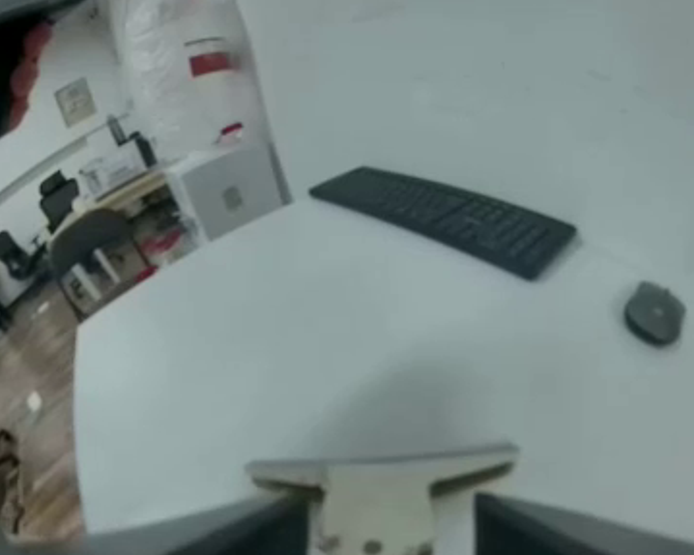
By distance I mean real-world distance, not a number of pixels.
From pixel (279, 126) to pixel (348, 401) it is 33.5 inches.
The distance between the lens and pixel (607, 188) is 10.7 inches.
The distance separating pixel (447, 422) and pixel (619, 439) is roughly 5.1 inches.
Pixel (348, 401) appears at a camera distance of 8.1 inches.
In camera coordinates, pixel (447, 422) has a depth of 6.9 inches.
